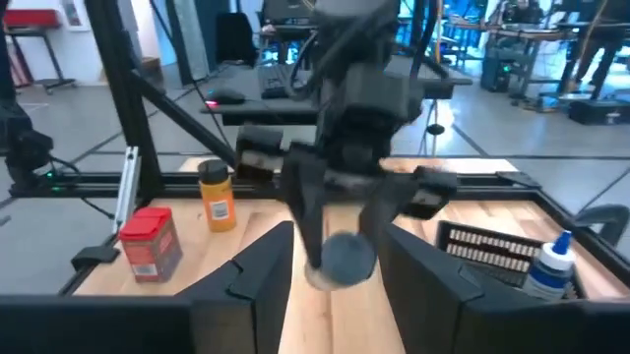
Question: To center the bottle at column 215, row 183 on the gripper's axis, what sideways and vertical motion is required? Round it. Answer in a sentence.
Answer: To center the bottle at column 215, row 183 on the tool axis, the gripper moves 16 centimetres left and 12 centimetres down.

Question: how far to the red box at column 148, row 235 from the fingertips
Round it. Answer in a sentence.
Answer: The red box at column 148, row 235 lies roughly 36 centimetres from the fingertips.

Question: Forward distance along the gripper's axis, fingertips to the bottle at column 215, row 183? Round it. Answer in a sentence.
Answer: Along where the gripper points, the separation between its tips and the bottle at column 215, row 183 is 35 centimetres.

